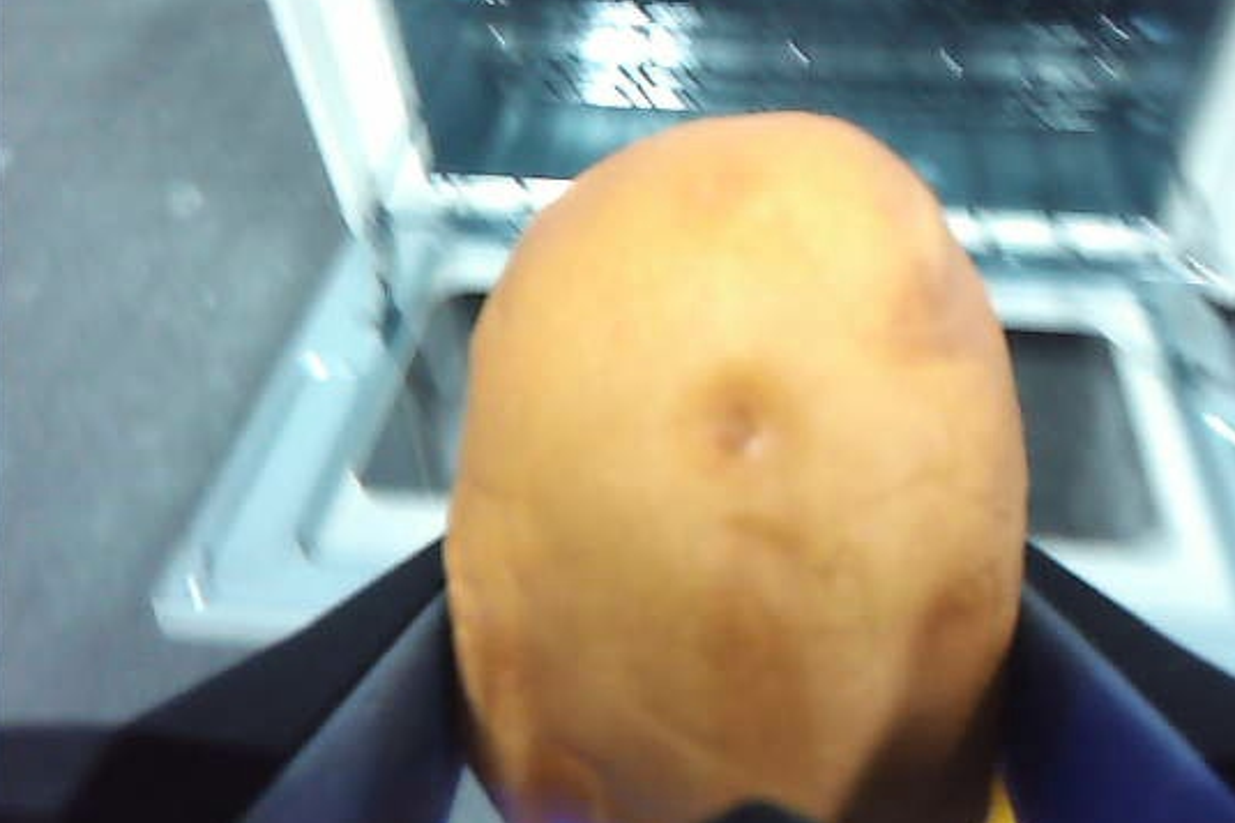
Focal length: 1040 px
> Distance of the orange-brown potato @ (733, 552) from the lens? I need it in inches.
3.2 inches.
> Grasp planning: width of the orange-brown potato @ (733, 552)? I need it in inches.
2.0 inches.
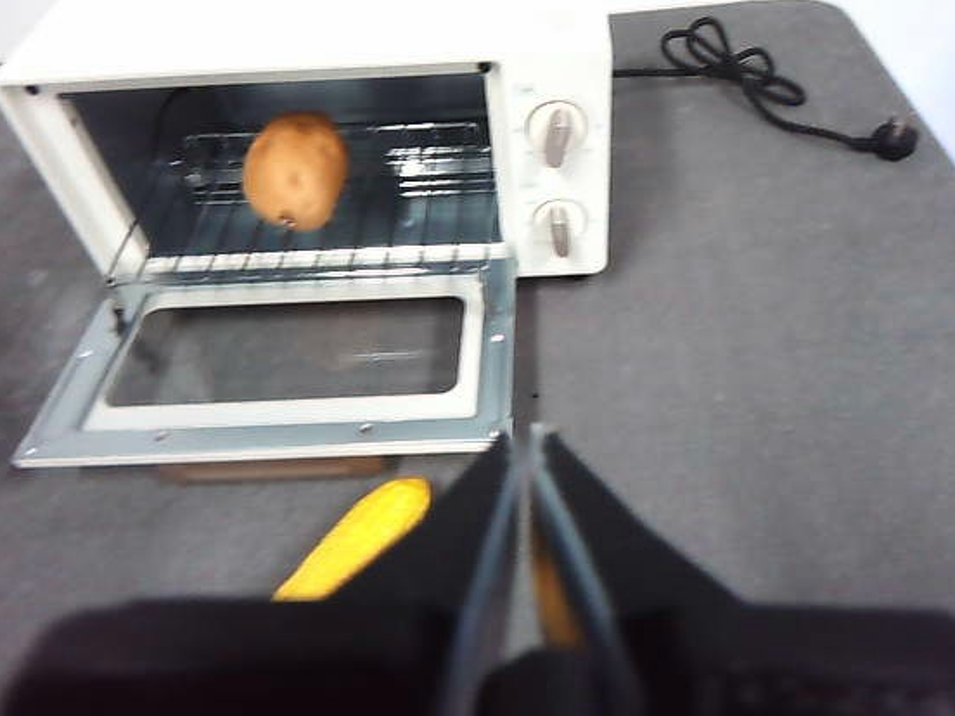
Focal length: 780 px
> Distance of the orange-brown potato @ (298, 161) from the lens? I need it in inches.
19.6 inches.
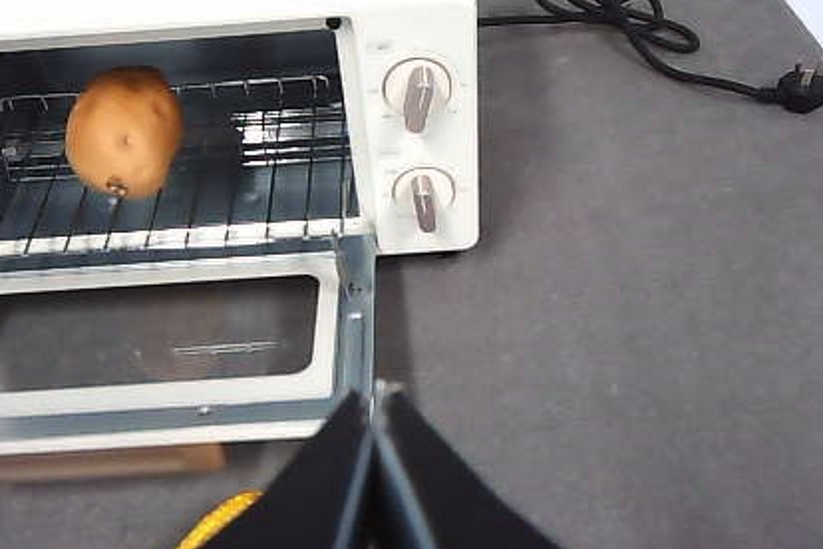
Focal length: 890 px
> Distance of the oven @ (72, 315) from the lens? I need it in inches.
23.1 inches.
